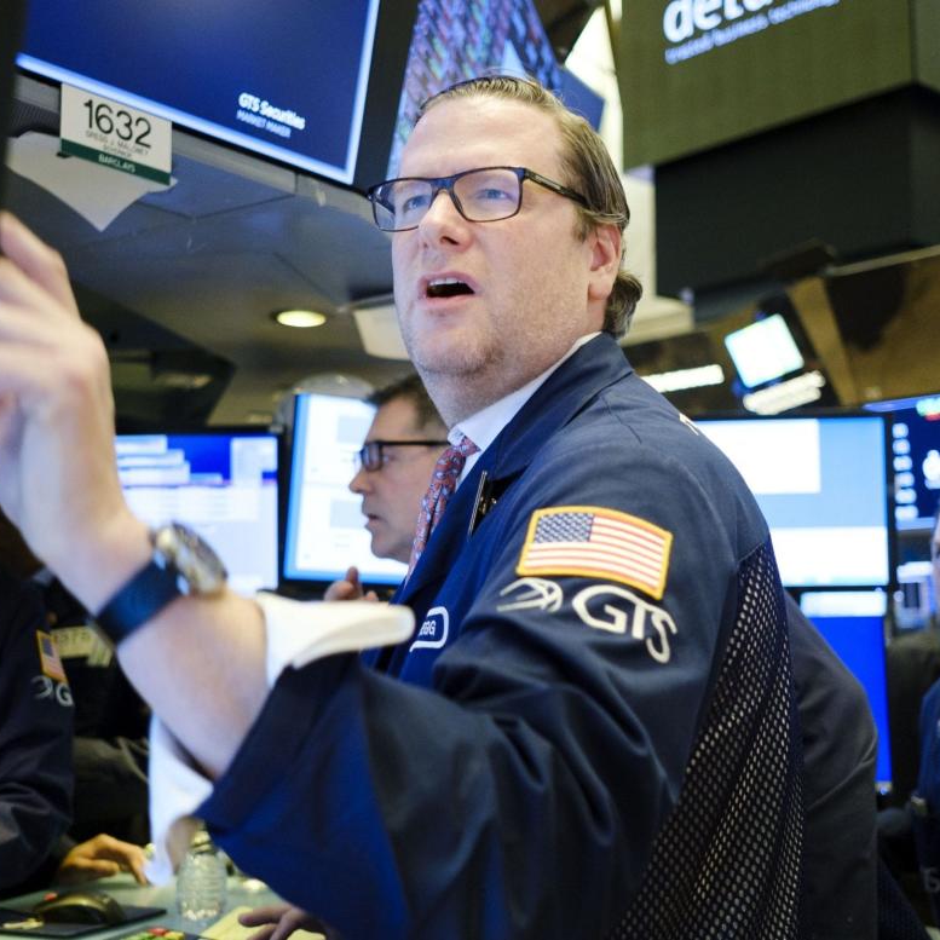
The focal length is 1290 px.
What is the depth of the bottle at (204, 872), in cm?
215.0
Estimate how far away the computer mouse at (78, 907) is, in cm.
199.6
